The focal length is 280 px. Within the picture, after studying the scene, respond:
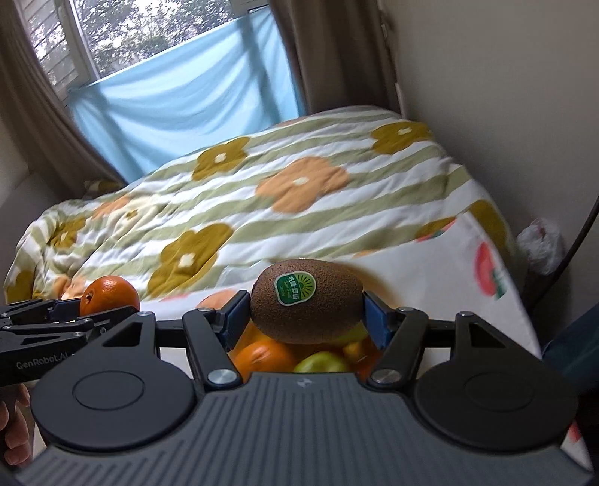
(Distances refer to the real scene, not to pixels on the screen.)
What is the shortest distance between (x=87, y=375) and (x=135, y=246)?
972mm

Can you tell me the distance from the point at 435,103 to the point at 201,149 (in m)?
1.060

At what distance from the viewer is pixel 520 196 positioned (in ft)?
2.143

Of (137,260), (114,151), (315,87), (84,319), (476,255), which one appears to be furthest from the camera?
(114,151)

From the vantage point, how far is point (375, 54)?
1.135 meters

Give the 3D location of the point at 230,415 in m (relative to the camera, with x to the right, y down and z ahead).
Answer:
(-0.014, 0.036, 0.044)

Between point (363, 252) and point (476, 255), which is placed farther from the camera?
point (363, 252)

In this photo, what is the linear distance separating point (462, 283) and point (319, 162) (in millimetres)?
698

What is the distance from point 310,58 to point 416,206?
3.045 ft

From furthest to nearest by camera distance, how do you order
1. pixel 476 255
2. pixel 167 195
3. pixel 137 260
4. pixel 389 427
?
1. pixel 167 195
2. pixel 137 260
3. pixel 476 255
4. pixel 389 427

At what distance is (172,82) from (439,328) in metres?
1.600

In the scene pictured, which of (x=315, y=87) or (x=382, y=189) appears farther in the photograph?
(x=315, y=87)

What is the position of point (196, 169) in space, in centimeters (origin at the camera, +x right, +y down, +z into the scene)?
(-45.7, -26.1, 112.3)

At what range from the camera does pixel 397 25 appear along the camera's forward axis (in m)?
0.928

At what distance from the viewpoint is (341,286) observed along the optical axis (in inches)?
4.92

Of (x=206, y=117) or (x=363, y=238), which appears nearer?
(x=363, y=238)

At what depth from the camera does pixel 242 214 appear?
2.628 feet

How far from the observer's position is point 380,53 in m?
1.103

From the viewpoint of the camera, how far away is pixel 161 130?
1.377 m

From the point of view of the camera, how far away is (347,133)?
1.007m

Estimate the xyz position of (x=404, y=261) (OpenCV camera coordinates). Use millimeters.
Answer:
(129, 41, 338)

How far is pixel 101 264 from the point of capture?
846mm

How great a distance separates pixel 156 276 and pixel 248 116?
1056mm
